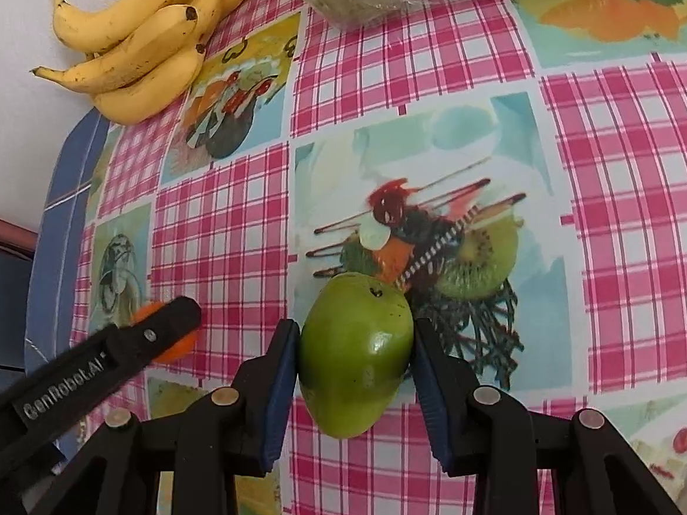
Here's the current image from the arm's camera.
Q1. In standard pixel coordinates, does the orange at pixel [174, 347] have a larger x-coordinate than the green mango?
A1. No.

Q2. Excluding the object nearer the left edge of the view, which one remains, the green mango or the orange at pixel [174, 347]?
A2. The green mango.

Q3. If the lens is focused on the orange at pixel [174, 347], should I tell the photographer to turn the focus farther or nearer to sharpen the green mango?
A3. Nearer.

